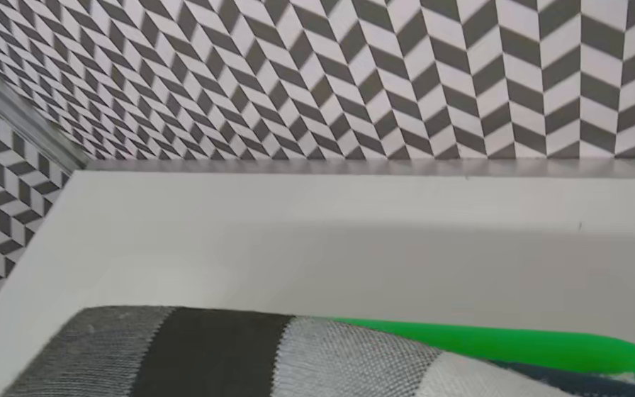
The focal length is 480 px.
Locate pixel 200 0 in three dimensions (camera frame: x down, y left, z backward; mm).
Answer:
(-142, 94, -413)

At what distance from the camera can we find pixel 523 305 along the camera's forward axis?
0.34 meters

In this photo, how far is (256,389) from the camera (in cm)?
20.4

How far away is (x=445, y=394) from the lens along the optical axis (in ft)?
0.54

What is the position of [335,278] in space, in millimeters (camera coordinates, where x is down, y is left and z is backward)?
(67, -16, -411)

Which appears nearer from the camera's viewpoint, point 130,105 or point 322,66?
point 322,66

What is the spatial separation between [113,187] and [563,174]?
1.716 ft

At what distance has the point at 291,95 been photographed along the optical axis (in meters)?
0.46

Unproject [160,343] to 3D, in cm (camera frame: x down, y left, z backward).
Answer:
(7.1, 8.1, -23.6)

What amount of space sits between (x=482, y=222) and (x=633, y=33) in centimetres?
14.6

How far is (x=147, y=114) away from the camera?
572mm

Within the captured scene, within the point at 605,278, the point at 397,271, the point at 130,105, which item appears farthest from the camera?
the point at 130,105

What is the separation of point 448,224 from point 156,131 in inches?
14.60

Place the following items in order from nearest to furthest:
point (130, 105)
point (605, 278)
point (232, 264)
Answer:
point (605, 278) < point (232, 264) < point (130, 105)

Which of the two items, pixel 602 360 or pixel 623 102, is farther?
pixel 623 102

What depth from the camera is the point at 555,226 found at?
36.3cm

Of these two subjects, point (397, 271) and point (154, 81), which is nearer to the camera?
point (397, 271)

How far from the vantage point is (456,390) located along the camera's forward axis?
163 mm

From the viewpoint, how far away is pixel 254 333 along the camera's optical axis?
0.22 meters

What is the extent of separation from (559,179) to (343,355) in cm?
27.2

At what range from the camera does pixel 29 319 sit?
55.2 cm

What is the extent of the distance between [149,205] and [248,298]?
214mm

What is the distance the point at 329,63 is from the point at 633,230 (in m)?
0.25
